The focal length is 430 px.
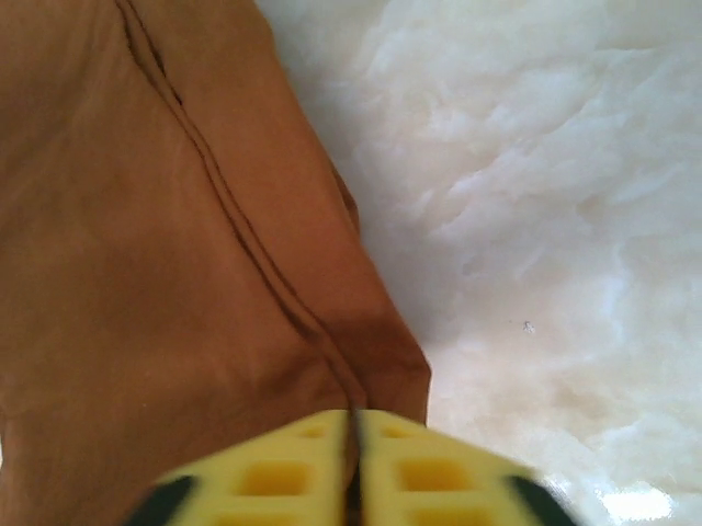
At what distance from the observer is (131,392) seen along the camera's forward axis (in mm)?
229

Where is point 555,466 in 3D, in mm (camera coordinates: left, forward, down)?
(-86, 179, 83)

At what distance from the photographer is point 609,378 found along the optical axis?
17.7cm

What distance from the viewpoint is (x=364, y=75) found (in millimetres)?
218

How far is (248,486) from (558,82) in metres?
0.20

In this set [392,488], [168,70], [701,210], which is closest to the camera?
[392,488]

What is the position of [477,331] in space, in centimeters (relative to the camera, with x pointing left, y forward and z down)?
(-5.7, 19.4, 2.9)

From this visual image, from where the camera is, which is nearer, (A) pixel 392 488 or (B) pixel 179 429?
(A) pixel 392 488

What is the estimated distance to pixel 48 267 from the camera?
0.25 meters

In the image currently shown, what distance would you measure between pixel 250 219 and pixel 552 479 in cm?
17.9

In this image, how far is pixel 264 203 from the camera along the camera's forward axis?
0.21m

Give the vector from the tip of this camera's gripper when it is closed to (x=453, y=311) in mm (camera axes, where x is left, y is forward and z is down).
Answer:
(-46, 105, -15)

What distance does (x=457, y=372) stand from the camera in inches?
7.67

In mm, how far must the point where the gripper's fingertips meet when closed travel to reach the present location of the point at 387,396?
103

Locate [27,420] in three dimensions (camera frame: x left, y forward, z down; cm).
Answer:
(18.0, 23.8, 8.5)

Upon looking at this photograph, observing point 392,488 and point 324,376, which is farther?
point 324,376

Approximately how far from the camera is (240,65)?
21.8 cm

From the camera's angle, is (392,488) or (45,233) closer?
(392,488)

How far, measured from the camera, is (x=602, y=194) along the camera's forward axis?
182 mm

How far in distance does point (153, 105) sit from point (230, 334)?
139 millimetres

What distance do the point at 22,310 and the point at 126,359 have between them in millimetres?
75

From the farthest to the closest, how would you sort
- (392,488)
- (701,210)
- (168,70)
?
(168,70) > (701,210) > (392,488)

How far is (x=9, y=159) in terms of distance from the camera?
0.854 ft

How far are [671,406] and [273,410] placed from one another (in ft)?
0.56

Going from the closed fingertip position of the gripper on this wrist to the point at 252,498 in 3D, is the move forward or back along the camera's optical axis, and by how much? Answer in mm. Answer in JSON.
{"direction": "back", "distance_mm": 34}

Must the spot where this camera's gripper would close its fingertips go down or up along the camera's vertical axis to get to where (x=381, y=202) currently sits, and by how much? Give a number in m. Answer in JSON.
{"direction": "up", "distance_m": 0.067}

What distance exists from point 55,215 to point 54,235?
12mm
